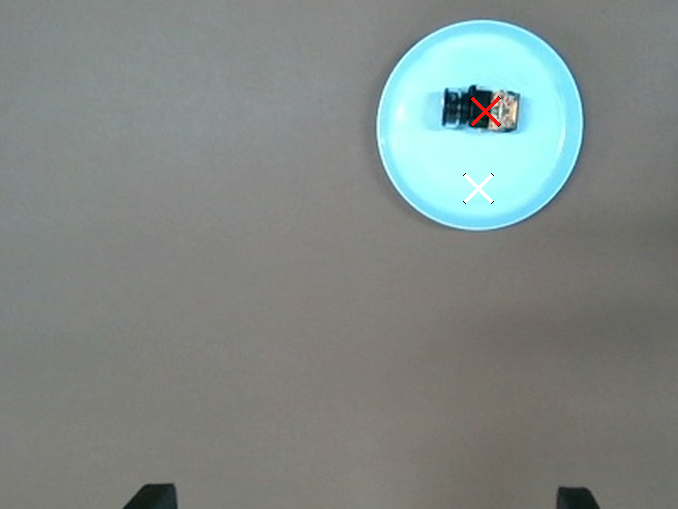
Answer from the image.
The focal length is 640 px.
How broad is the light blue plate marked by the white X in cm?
My estimate is 18.7 cm.
